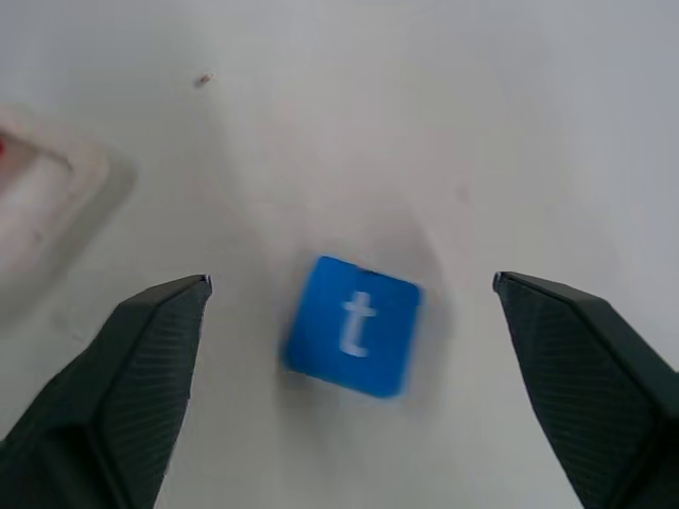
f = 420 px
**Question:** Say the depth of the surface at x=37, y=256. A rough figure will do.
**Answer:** 13 centimeters.

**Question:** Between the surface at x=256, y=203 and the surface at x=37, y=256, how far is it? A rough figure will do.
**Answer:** 7 centimeters.

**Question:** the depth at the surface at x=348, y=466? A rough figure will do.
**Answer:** 10 centimeters.

